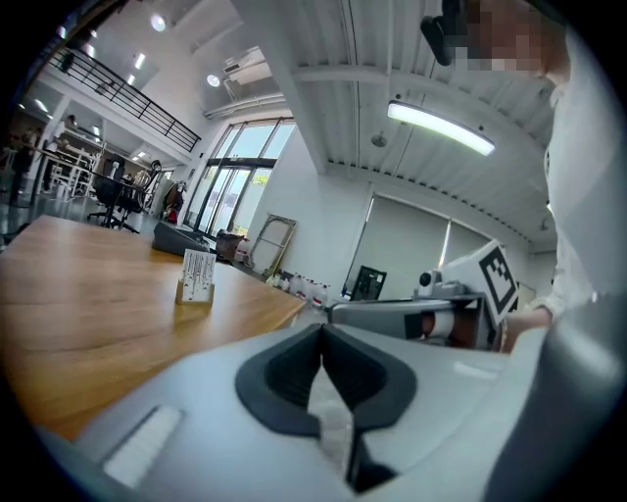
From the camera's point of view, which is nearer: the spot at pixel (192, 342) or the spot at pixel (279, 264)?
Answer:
The spot at pixel (192, 342)
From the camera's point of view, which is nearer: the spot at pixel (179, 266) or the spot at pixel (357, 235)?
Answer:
The spot at pixel (179, 266)
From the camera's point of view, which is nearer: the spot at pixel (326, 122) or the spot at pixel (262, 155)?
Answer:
The spot at pixel (326, 122)
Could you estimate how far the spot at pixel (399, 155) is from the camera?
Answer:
~1.94 m
